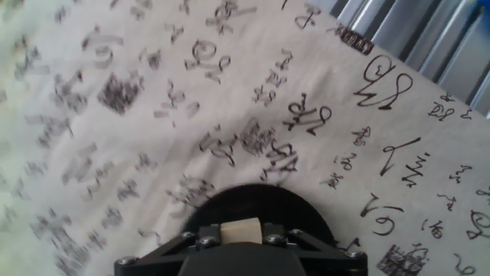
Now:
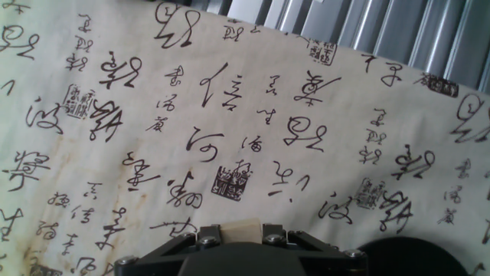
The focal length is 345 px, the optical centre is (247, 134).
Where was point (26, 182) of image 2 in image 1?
out of view
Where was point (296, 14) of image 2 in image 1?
out of view
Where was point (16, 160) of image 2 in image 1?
out of view
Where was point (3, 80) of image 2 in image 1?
out of view
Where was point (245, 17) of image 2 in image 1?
out of view
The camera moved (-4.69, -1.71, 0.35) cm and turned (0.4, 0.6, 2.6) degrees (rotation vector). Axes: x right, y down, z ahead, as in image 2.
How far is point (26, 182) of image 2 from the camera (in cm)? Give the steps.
Same point in image 1: out of view, so can't triangulate
Depth by eye ≈ 34.1 cm
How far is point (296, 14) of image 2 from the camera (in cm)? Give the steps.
Same point in image 1: out of view, so can't triangulate
Depth by eye ≈ 36.5 cm
